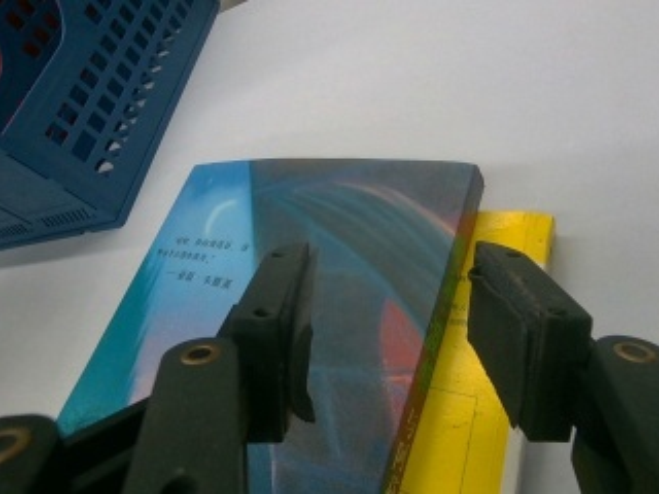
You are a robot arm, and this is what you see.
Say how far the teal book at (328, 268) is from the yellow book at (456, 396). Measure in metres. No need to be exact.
0.06 m
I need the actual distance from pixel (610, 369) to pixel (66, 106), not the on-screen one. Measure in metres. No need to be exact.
0.35 m
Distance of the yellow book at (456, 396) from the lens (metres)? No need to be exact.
0.14 m
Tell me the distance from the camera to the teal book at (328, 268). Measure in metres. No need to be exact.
0.17 m
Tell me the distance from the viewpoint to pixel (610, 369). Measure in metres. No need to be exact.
0.06 m
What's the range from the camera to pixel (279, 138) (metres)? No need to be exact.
0.29 m
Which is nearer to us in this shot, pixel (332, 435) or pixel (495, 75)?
pixel (332, 435)
